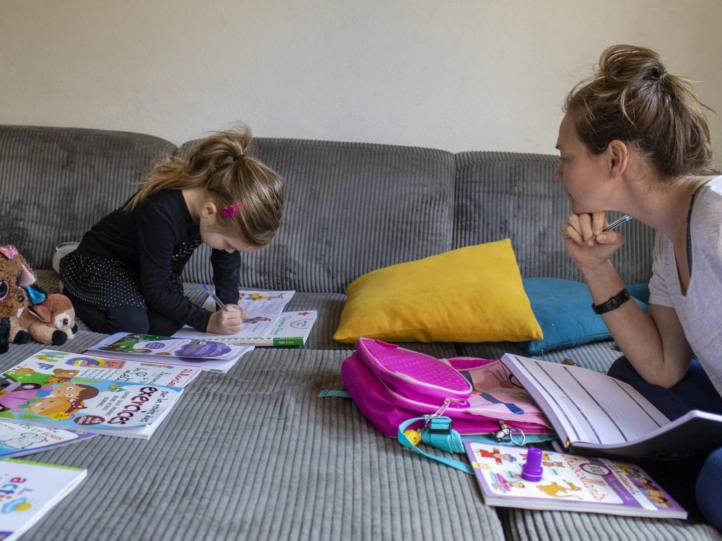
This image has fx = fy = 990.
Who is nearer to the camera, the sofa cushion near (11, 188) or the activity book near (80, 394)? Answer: The activity book.
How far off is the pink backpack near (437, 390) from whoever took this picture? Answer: 142 cm.
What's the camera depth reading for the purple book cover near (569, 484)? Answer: 127 cm.
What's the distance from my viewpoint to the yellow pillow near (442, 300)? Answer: 184 cm.
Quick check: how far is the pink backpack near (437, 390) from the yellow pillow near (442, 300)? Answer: 44 cm.
